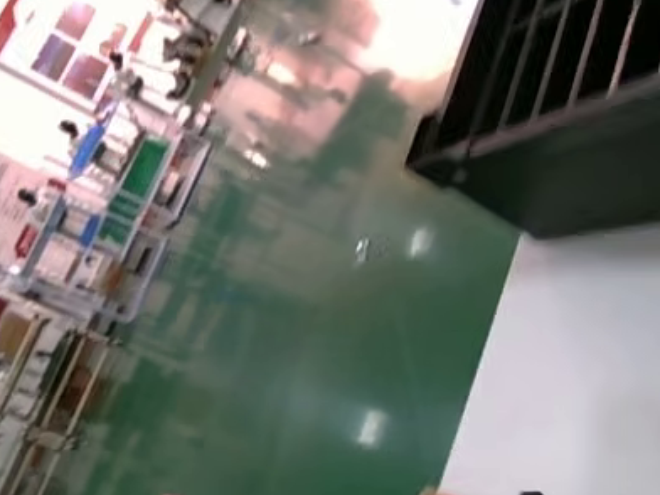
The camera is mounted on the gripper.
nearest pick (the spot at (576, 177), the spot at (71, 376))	spot at (576, 177)
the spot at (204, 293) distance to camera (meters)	5.1
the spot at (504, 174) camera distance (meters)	0.5
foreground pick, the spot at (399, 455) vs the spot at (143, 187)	spot at (399, 455)
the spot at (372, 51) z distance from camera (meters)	4.1
